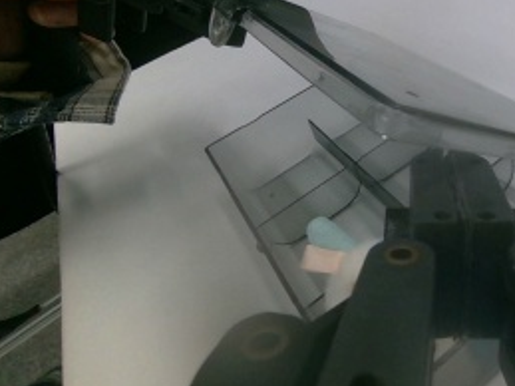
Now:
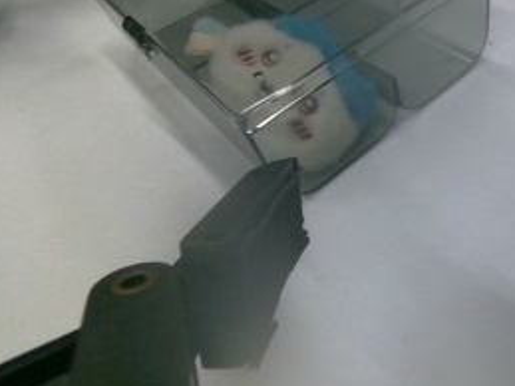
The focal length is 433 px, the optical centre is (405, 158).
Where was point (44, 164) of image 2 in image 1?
[164, 341]
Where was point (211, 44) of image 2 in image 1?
[328, 265]
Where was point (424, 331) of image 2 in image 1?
out of view
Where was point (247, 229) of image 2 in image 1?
on the gripper
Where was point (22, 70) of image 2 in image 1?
[151, 217]
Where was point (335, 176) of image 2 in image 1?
out of view
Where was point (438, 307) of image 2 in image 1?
out of view
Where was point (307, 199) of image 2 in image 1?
out of view
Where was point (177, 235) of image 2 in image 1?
out of view
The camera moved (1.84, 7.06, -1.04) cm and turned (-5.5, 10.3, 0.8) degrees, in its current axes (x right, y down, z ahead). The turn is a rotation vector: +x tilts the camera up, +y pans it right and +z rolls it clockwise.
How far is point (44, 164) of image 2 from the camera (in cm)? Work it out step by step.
In image 1: (164, 341)
Lens distortion: small
Corrected for the turn = (164, 341) rotated by (5.5, -10.3, -0.8) degrees = (64, 317)
Parallax in y = 317 - 164 = 153 px
Pixels from centre = 317 - 158 = 159 px
Depth = (focal length * move down - pixels from centre * move ahead) / parallax = (433 * 7.06 - 159 * (-1.04)) / 153 = (3056.98 - (-165.36)) / 153 = 3222.34 / 153 = 21.1 cm
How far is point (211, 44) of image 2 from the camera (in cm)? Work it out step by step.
In image 1: (328, 265)
Lens distortion: small
Corrected for the turn = (328, 265) rotated by (5.5, -10.3, -0.8) degrees = (248, 227)
Parallax in y = 227 - 44 = 183 px
Pixels from centre = 227 - 158 = 69 px
Depth = (focal length * move down - pixels from centre * move ahead) / parallax = (433 * 7.06 - 69 * (-1.04)) / 183 = (3056.98 - (-71.76)) / 183 = 3128.74 / 183 = 17.1 cm
